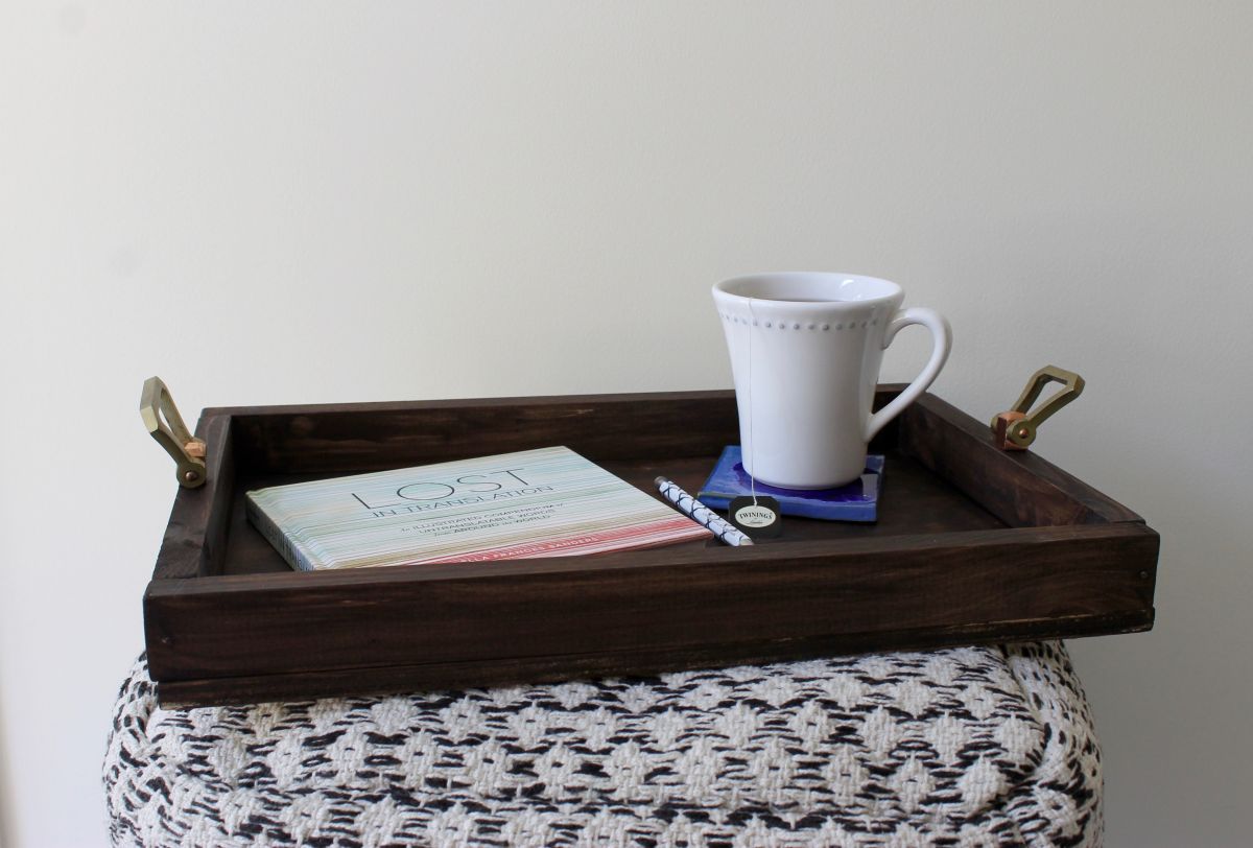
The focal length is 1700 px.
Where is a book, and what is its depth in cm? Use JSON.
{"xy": [465, 515], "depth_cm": 88.2}
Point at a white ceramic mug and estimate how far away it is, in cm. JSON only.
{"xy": [816, 370], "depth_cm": 91.5}
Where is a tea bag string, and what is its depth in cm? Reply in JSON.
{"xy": [750, 402], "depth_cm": 94.2}
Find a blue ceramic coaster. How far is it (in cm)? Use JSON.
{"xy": [797, 498], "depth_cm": 92.8}
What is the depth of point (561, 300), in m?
1.126
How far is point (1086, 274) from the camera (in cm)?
115.1
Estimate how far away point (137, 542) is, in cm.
114.0
